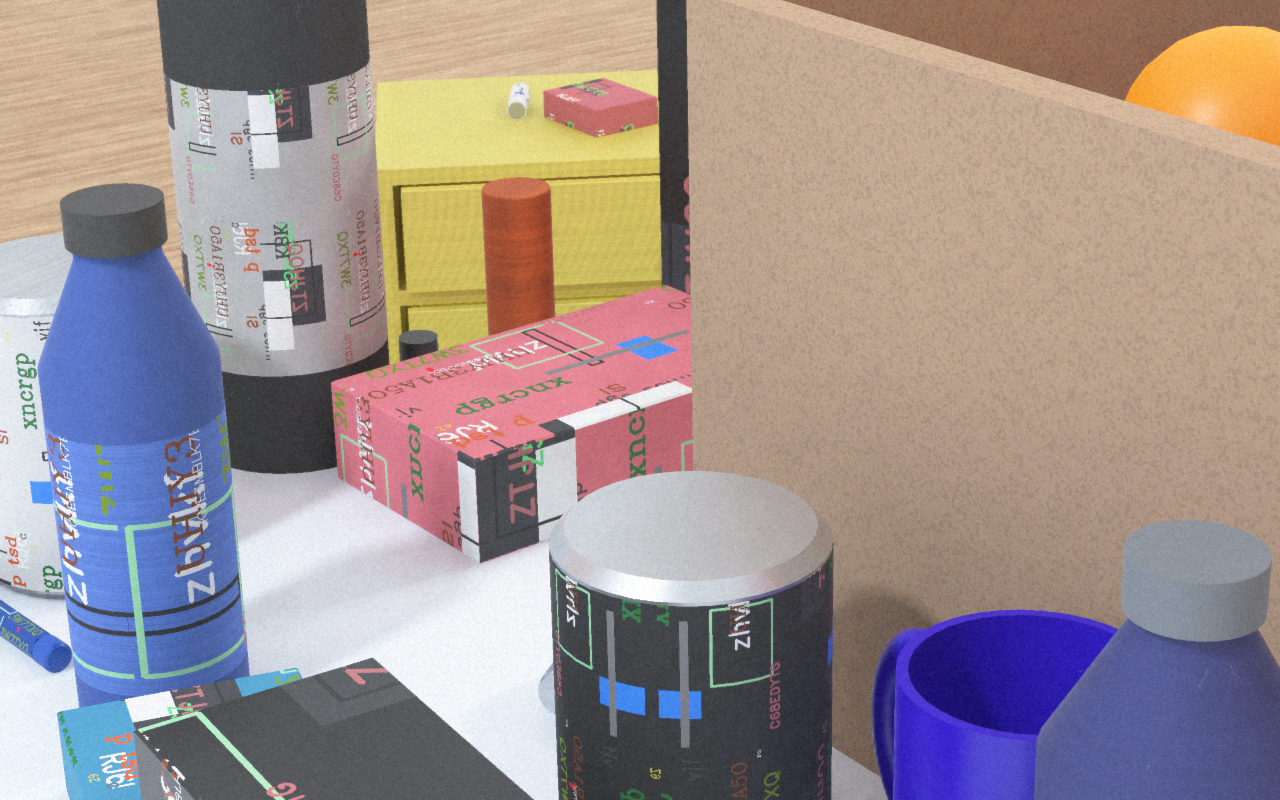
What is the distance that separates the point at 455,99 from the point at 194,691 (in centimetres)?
171.2

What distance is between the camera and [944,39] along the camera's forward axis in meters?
0.775

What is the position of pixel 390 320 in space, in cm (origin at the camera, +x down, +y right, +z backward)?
(-7.2, -22.5, -226.5)

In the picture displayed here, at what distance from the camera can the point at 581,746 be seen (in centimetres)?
65.2

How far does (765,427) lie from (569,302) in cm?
152.4

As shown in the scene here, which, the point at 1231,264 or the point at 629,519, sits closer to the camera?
the point at 1231,264

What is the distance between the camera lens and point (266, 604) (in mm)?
855

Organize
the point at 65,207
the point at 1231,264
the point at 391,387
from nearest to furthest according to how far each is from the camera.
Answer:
the point at 1231,264 → the point at 65,207 → the point at 391,387

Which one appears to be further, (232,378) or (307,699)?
(232,378)

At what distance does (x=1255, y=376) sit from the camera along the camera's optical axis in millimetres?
581

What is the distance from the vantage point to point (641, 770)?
64.1 cm

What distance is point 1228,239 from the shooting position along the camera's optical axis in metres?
0.577

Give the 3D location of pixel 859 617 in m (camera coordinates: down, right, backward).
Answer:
(0.063, 0.064, -0.732)

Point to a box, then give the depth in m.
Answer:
(522, 421), 0.893 m

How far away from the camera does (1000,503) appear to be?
0.667 metres

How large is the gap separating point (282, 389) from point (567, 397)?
111 mm

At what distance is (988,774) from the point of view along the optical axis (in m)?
0.588

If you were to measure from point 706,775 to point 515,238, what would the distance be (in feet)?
1.364
